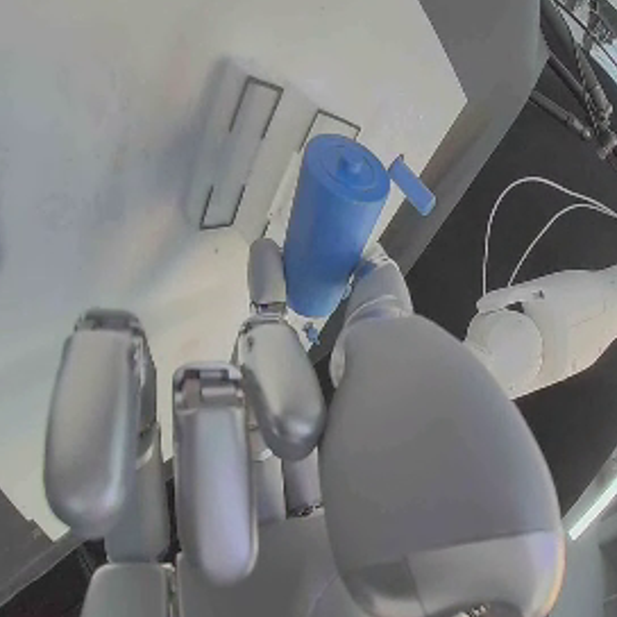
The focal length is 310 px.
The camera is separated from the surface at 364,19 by 12 centimeters.
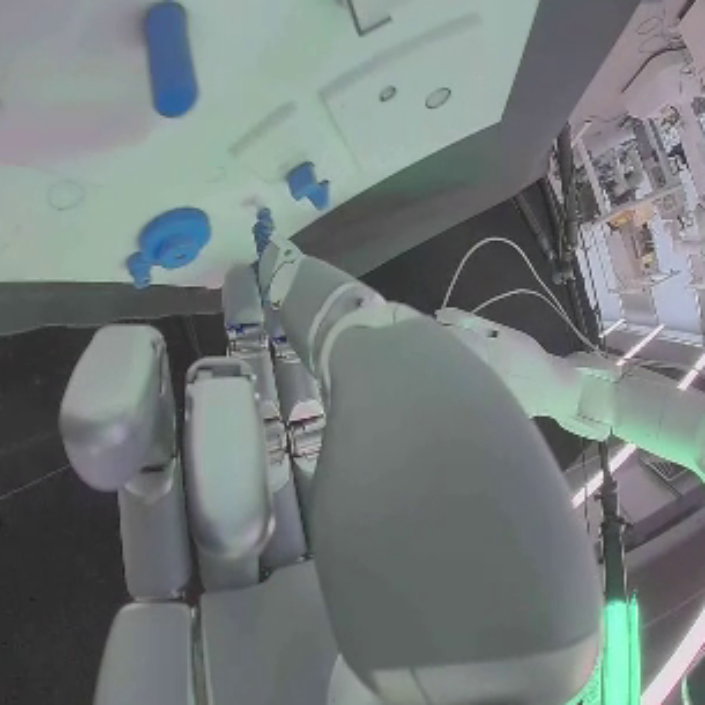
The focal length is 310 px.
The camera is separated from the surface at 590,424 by 40 centimeters.
